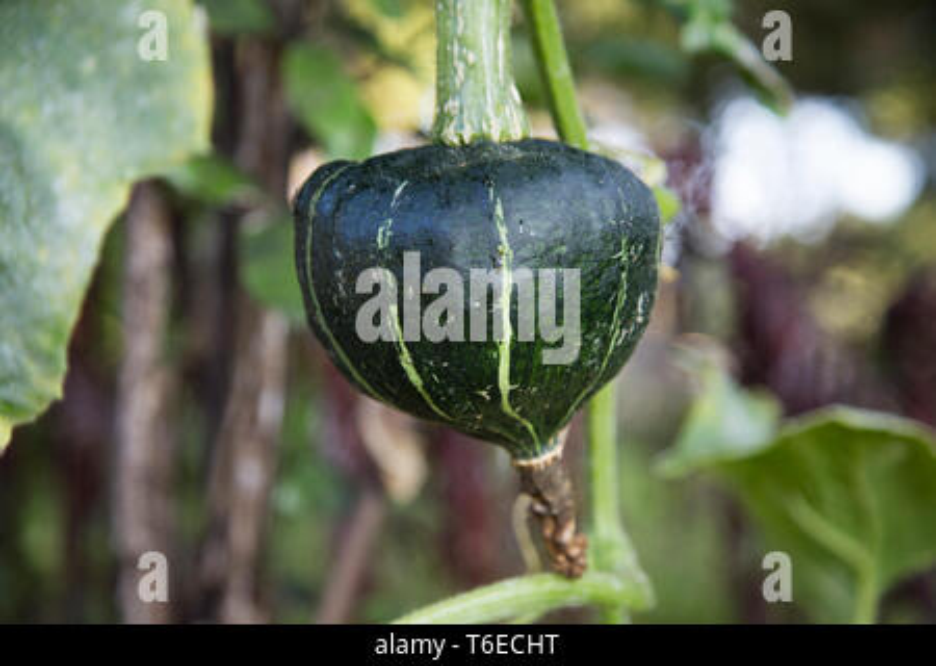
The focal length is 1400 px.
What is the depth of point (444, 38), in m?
0.371
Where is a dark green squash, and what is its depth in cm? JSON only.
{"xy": [479, 236], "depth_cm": 34.9}
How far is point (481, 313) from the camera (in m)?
0.355
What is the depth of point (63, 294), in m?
0.420
